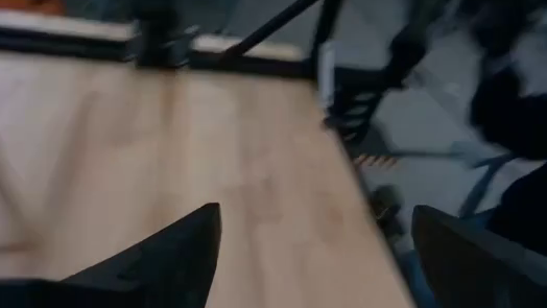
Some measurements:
<question>Note to self: check how much farther the spot at pixel 424,92 is from the camera than the spot at pixel 7,65. Report lengths in cm.</question>
<answer>227.8 cm.</answer>
<question>What's the depth of the spot at pixel 19,182 in this frame? Report lengths in cm.</question>
<answer>48.2 cm.</answer>
<question>Quick sanity check: the spot at pixel 151,0 more than 50 cm out from the camera?</question>
<answer>Yes.</answer>
<question>Which of these two is further from the camera: the spot at pixel 419,134, the spot at pixel 105,56?</question>
<answer>The spot at pixel 419,134.</answer>
<question>In this picture, how far from the camera is the spot at pixel 359,50? Report lengths in cm.</question>
<answer>325.9 cm.</answer>
<question>Give the 3D distance separating the spot at pixel 105,56 and the spot at pixel 419,134. Report lengths in cm.</question>
<answer>218.9 cm.</answer>
